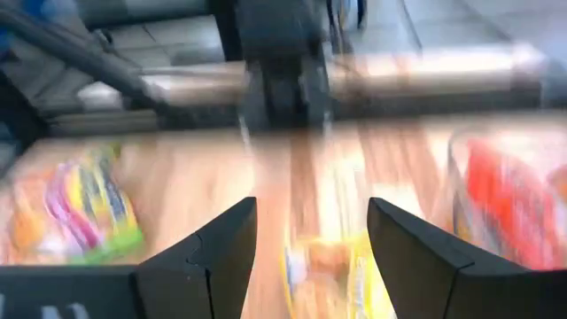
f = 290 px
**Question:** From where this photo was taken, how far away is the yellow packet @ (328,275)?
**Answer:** Estimated at 0.212 meters.

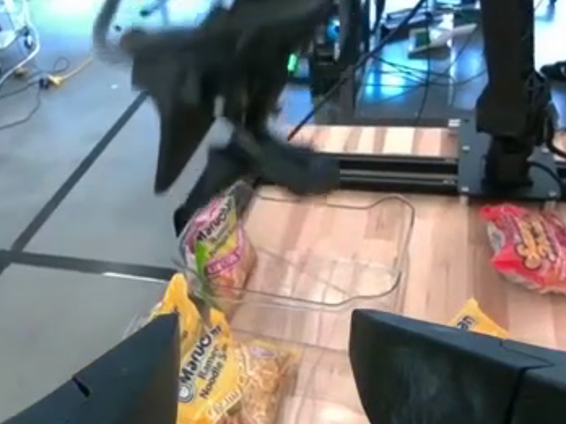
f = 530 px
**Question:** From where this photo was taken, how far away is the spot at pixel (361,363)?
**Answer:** Estimated at 0.099 meters.

